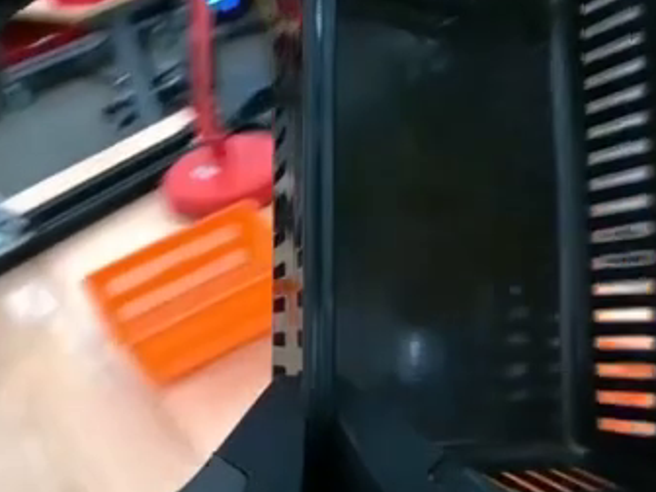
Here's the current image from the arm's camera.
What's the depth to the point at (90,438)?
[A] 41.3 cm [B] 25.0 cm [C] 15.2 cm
[A]
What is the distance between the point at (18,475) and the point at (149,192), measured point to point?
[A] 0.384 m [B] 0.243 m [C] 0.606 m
[A]
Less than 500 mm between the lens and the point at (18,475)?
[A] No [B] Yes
[B]
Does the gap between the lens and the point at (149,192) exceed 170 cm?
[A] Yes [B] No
[B]
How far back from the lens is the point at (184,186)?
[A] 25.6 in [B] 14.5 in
[A]
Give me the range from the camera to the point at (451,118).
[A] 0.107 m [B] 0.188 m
[B]
